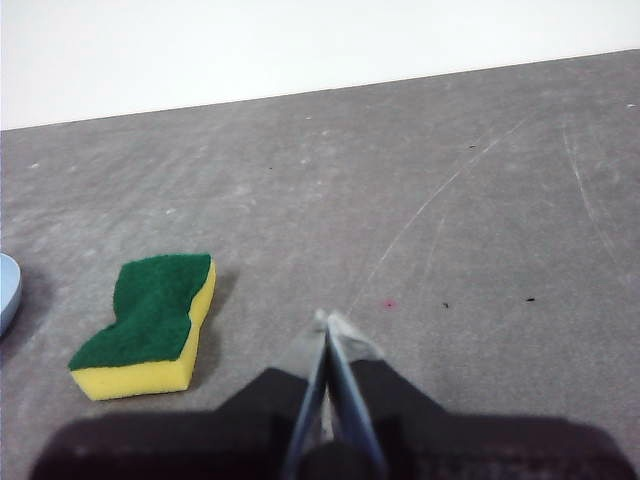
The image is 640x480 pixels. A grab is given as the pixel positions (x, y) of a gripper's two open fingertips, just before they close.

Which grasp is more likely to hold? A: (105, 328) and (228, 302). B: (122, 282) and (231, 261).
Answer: A

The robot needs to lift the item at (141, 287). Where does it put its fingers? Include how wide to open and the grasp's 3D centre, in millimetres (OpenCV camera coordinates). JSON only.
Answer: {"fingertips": [[108, 317], [225, 305]], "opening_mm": 87, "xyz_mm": [-116, 52, 324]}

